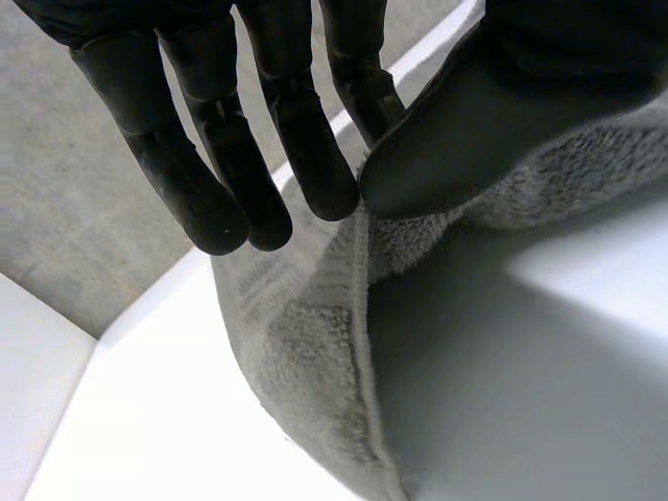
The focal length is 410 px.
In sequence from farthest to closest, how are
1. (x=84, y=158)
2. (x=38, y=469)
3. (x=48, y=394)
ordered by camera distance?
(x=84, y=158) → (x=48, y=394) → (x=38, y=469)

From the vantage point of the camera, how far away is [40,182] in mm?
571

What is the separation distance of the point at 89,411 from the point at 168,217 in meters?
0.309

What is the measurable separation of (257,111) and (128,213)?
25.0 cm

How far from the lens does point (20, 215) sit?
0.575 metres

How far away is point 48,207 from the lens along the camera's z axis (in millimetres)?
583

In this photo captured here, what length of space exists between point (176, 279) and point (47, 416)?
21.8cm

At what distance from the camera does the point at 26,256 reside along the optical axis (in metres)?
0.591

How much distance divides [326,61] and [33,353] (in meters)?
0.580

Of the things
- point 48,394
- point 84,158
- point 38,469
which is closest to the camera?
point 38,469

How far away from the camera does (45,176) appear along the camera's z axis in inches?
22.49

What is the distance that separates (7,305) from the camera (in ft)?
1.792

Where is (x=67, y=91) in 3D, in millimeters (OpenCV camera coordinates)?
(-364, -221, 551)

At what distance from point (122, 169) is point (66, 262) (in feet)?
0.541

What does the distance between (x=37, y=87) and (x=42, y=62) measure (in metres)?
0.033

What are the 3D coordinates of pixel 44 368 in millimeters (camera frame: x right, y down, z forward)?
(-361, 143, 505)

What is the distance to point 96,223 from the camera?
0.607m

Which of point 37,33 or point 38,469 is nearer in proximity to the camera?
point 38,469

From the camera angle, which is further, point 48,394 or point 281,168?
point 281,168

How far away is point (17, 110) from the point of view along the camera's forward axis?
1.775 ft

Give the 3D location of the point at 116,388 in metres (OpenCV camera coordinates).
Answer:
(-0.223, 0.138, 0.415)

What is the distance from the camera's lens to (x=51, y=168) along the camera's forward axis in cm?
57.1

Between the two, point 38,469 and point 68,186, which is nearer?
point 38,469
